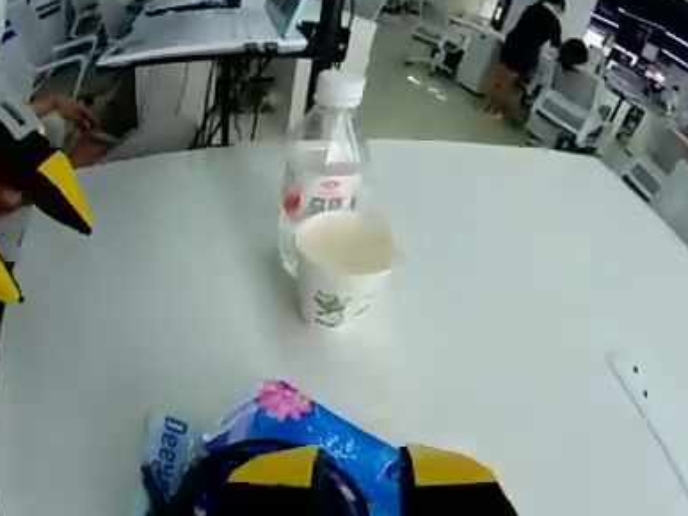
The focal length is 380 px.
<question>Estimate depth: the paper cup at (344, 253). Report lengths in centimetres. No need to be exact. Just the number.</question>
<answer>26</answer>
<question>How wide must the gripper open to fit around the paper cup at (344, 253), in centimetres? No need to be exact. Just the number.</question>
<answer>6</answer>
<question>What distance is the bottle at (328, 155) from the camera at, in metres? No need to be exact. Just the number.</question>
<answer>0.24</answer>
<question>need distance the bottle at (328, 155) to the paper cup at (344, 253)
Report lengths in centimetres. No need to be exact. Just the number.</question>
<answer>7</answer>
